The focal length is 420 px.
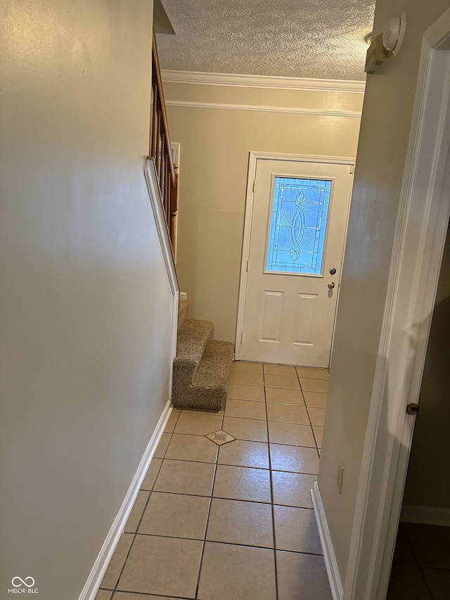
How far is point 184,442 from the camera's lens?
2.70m

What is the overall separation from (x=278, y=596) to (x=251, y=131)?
11.3 ft

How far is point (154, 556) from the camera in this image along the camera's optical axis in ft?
5.85

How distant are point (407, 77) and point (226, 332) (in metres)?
3.12

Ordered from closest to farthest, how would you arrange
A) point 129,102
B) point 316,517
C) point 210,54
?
point 129,102 → point 316,517 → point 210,54

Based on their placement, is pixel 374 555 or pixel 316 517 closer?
pixel 374 555

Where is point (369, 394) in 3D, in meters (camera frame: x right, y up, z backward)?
(0.50, -0.33, -1.45)

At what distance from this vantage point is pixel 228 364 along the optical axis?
3582 millimetres

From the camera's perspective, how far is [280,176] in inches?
151

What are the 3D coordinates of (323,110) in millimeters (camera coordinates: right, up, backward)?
(877, 1692, -3715)

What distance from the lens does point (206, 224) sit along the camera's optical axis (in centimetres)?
396

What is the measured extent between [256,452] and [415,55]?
7.34 feet

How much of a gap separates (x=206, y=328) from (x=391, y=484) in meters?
2.59

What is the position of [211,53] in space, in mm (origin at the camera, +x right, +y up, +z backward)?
(-101, 1904, -3213)

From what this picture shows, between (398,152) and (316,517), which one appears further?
(316,517)

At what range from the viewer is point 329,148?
3795 mm

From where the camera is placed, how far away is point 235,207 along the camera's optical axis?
12.9ft

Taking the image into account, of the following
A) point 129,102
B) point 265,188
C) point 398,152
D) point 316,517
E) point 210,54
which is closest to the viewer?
point 398,152

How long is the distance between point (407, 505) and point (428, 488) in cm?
14

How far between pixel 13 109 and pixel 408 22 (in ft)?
3.92

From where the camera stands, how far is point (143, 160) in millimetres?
2008

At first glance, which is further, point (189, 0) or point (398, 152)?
point (189, 0)

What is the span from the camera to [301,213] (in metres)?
3.92
